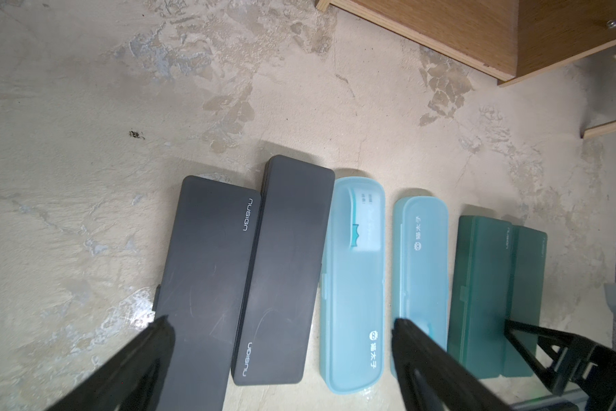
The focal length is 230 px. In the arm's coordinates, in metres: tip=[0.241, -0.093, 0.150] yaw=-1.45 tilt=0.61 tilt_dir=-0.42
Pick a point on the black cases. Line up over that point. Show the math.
Black cases: pixel (209, 267)
Where the gripper would land: (241, 268)
Gap right in the image: about -0.026 m
Gap up in the image: about 0.002 m
Image right, in the arm's axes = (cos(yaw), sin(yaw)) = (cos(-1.45), sin(-1.45)) = (0.121, -0.993)
Image up, in the arm's axes = (-sin(yaw), cos(yaw)) = (0.993, 0.121)
Move = gap right * image right + gap up * image up = -0.026 * (0.121, -0.993) + 0.002 * (0.993, 0.121) = (-0.001, 0.026) m
New position = tip + move = (0.241, -0.093) + (-0.001, 0.026) = (0.240, -0.067) m
Distance to move = sqrt((-0.001)^2 + 0.026^2) = 0.026 m
Lined up before the move (within 0.02 m)? 0.026 >= 0.02, so no
